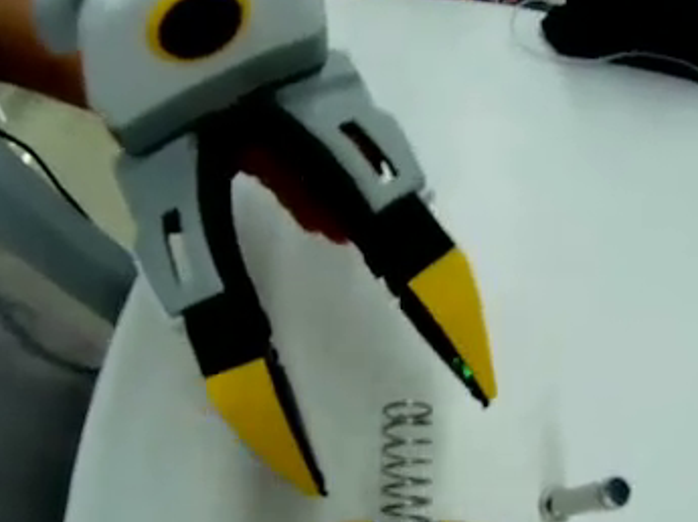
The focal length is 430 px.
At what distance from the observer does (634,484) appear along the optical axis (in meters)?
0.148

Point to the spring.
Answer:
(401,472)

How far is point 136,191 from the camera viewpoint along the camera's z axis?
0.125 metres

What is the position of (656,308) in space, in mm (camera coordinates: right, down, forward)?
(179, 22, 202)

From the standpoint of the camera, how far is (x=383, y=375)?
0.196 m

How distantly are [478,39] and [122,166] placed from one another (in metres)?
0.404

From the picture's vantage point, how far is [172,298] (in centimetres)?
12.1

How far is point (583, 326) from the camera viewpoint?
0.200 meters

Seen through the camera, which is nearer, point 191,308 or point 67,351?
point 191,308

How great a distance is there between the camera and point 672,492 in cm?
14.1

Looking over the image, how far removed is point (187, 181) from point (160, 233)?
1.8cm

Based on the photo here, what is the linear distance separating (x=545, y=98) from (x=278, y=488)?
358 mm

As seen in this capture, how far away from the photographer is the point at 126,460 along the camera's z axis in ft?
0.590

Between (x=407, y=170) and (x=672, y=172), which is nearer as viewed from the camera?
(x=407, y=170)

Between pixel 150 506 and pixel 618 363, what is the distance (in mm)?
249

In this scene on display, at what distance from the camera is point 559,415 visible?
174mm

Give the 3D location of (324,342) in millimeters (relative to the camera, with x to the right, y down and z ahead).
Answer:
(-12, 40, 208)

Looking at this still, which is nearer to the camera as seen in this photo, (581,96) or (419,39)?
(581,96)
